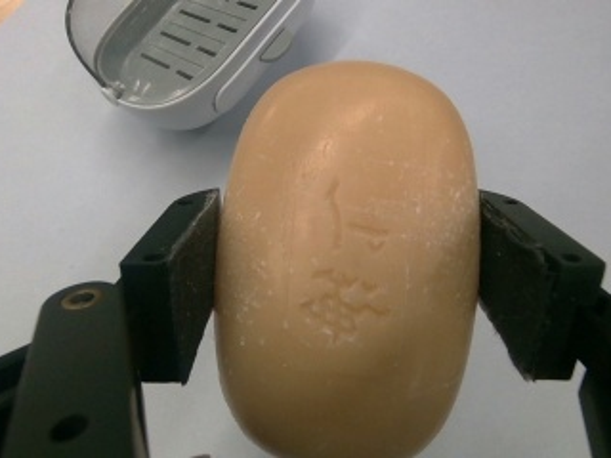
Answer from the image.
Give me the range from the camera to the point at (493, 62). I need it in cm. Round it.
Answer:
The camera is 23 centimeters from the point at (493, 62).
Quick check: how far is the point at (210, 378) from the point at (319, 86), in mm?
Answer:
Close to 161 millimeters.
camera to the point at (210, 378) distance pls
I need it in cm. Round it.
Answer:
Roughly 20 centimeters from the viewpoint.
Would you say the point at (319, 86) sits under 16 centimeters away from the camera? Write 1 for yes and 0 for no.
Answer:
1
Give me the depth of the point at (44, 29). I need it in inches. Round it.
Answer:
I'd say 11 inches.
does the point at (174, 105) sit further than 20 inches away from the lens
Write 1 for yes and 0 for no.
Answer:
0
